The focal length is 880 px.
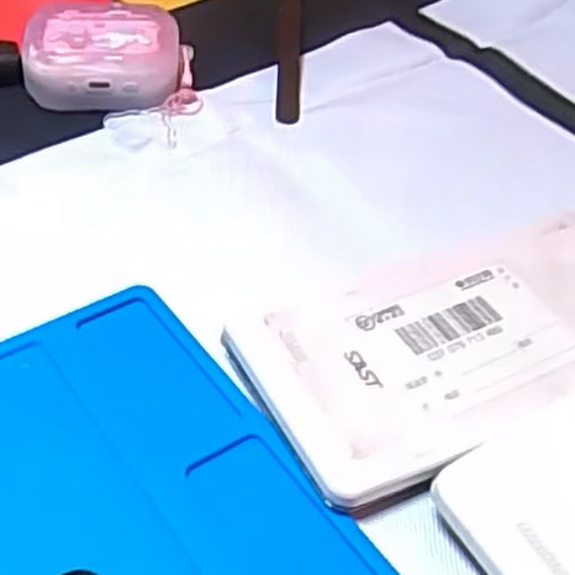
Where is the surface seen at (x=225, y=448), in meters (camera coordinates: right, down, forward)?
(-0.018, 0.045, 0.249)

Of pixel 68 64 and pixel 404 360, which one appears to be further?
pixel 68 64

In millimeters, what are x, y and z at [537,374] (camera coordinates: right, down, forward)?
(73, 25, 269)

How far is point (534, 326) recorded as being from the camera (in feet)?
0.931

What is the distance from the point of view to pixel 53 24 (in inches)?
14.30

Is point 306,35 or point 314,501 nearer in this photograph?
point 314,501

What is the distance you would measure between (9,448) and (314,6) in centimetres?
29.4

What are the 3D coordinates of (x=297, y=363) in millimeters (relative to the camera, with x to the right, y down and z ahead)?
(3, 22, 256)

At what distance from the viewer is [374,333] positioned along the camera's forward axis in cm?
27.1

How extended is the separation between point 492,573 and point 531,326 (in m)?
0.086

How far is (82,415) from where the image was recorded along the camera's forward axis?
0.253 m

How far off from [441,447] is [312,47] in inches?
9.18

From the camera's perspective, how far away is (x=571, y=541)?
0.230 m

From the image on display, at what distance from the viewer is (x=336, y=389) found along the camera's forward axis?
25.3 centimetres

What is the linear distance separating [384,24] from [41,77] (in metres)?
0.175

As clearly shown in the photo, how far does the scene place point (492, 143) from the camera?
36.6 centimetres

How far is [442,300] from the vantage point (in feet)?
0.936

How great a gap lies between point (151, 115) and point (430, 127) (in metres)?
0.116

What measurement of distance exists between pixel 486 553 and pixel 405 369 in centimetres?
5.8

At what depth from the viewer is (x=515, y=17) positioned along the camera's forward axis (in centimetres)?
45.2

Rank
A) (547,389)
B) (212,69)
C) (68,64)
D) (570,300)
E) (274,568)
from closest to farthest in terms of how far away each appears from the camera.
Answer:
(274,568), (547,389), (570,300), (68,64), (212,69)

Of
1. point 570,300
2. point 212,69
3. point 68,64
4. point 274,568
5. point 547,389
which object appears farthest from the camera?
point 212,69

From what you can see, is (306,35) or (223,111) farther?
(306,35)
